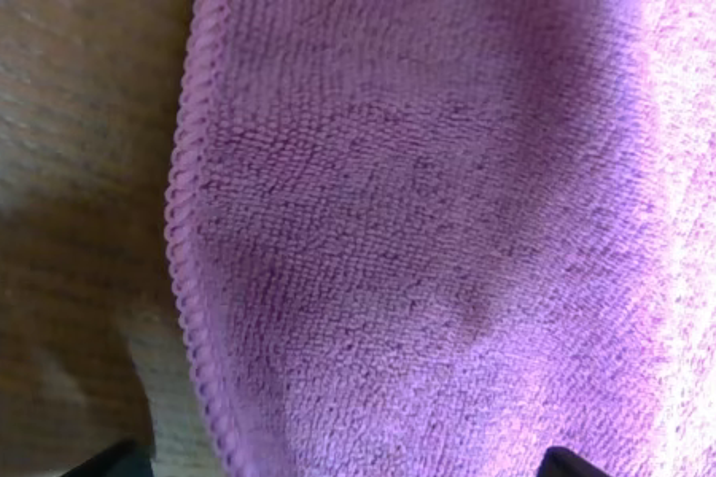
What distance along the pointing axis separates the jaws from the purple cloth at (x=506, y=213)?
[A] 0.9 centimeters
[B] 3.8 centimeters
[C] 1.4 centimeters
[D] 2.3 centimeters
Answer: B
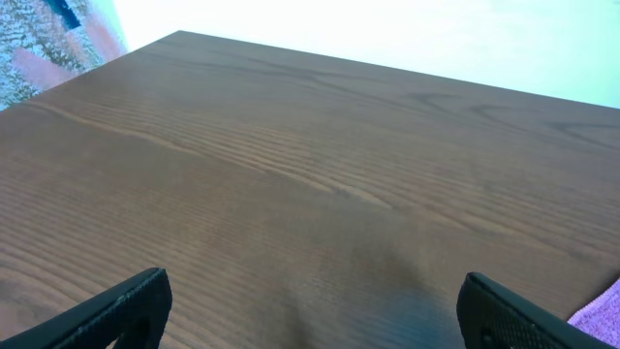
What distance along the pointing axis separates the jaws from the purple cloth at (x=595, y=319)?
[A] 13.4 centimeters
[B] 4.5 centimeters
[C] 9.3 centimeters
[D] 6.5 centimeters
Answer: C
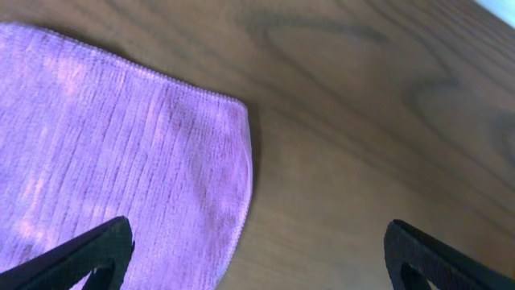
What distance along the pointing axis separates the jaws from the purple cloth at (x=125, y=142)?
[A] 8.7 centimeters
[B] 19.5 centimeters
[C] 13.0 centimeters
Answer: A
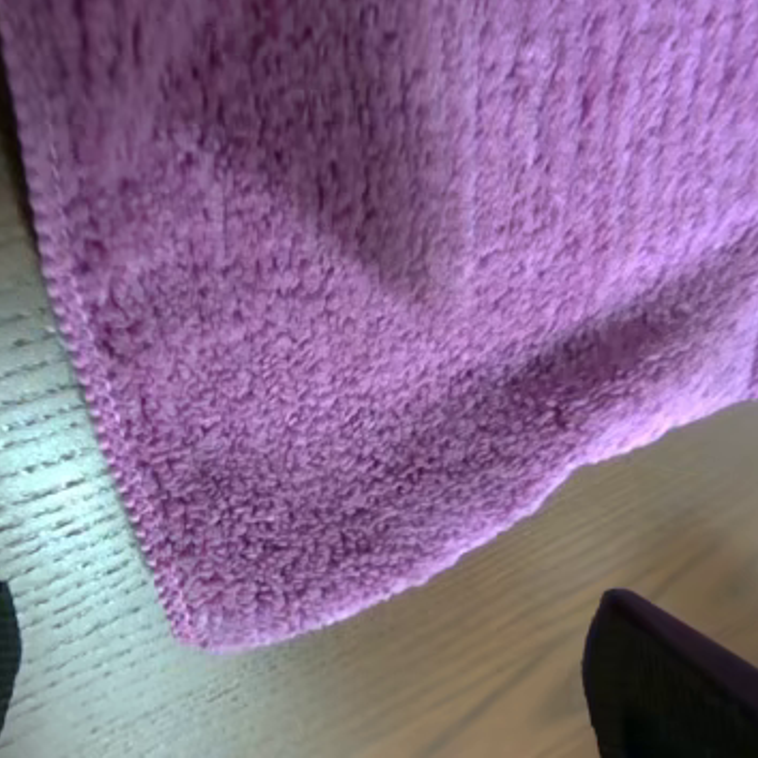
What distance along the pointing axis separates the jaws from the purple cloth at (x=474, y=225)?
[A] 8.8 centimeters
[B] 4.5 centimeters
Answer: B
